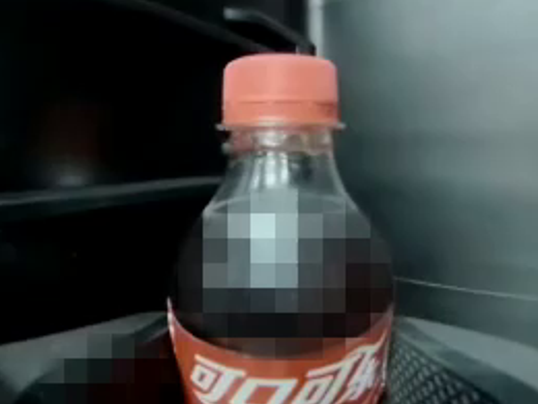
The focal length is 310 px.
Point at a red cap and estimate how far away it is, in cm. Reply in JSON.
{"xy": [265, 90], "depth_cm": 7.3}
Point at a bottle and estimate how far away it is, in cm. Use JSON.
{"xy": [280, 309], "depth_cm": 6.2}
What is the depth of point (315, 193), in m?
0.076
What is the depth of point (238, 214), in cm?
7.3
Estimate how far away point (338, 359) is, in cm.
6.4
